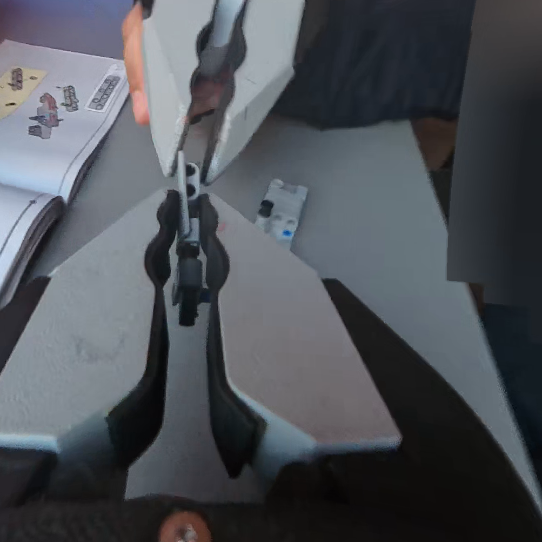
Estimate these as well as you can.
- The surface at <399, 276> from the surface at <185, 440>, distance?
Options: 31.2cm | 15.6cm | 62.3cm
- 15.6cm
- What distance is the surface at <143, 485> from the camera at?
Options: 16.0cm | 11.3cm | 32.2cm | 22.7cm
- 16.0cm
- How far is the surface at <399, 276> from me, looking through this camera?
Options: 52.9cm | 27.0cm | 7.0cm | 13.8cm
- 27.0cm
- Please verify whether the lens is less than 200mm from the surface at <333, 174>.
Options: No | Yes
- No
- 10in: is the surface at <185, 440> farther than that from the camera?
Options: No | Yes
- No
